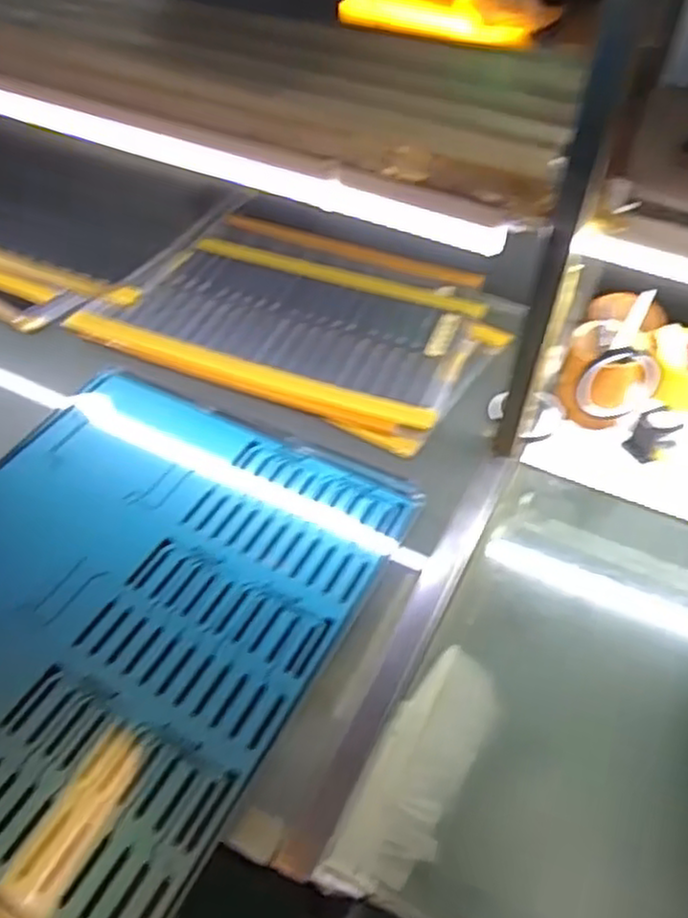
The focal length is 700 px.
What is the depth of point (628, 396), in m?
0.791
